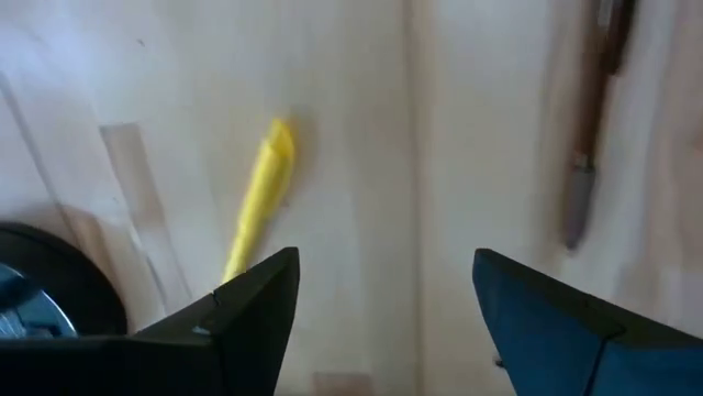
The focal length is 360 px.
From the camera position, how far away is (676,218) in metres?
0.16

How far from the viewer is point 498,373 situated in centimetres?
21.2

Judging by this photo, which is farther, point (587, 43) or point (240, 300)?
point (587, 43)

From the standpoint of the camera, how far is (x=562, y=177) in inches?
6.35

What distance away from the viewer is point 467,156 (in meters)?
0.17

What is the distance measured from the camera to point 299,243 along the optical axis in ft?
0.65

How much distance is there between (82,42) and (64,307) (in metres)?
0.15

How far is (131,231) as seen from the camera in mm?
211

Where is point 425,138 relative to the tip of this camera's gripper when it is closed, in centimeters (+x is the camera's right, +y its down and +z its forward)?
(2.3, -4.8, 5.4)

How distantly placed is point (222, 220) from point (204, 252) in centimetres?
2.6

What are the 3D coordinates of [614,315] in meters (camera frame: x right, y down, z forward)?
(0.048, 0.021, 0.065)

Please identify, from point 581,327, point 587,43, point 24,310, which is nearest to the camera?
point 581,327

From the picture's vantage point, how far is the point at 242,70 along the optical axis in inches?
6.47

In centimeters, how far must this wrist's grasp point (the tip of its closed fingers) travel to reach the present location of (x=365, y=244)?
8.2

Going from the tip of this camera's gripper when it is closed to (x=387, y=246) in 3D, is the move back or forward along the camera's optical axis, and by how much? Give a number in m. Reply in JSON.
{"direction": "forward", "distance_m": 0.080}

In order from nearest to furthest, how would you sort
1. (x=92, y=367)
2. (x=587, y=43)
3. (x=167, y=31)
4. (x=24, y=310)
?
(x=92, y=367) < (x=587, y=43) < (x=167, y=31) < (x=24, y=310)

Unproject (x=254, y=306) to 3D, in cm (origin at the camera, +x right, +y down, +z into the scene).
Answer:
(-2.0, 2.1, 7.1)

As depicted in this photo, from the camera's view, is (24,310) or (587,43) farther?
(24,310)

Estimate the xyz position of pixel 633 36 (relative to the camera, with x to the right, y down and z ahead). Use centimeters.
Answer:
(10.8, -6.4, 13.7)

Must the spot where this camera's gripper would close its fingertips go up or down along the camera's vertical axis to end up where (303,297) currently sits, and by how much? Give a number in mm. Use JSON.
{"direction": "down", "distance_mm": 38}

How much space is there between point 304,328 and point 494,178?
0.14 metres

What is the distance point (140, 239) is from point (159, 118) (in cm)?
7.9

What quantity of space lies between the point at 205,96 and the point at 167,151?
0.04 metres

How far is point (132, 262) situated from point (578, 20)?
265mm

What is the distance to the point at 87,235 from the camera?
21.8 cm

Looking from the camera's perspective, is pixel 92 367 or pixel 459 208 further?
pixel 459 208

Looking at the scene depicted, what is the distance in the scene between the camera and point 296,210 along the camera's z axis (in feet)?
0.62
